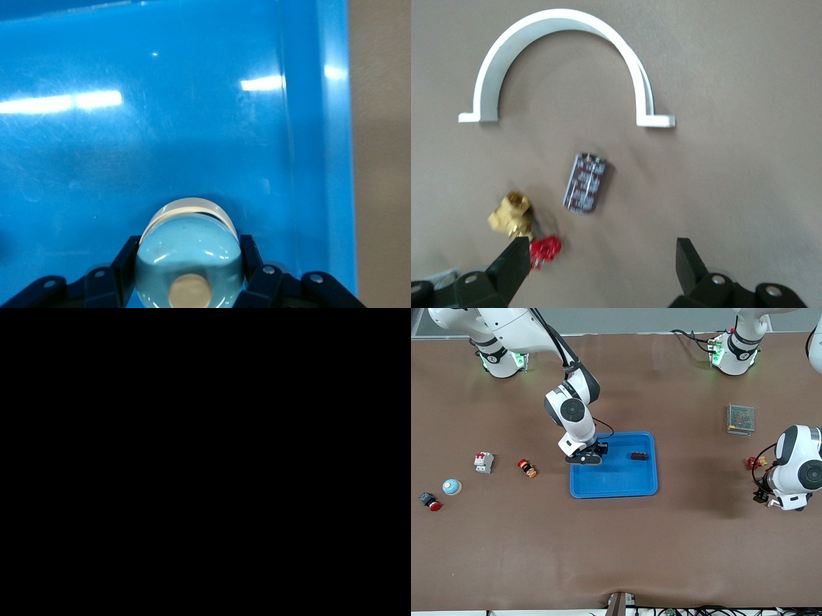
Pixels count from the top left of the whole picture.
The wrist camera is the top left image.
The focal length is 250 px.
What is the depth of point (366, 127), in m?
0.154
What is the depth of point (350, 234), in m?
0.132
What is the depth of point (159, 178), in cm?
16.3
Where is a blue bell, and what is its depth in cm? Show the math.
Position in the image: (190, 253)
Edge pixels: (137, 252), (241, 252)
Span in the image = 241 - 137 = 104 px
Physical span ≈ 5.2 cm
Depth = focal length × physical span / span in the image = 250 × 5.2 / 104 = 12.5 cm
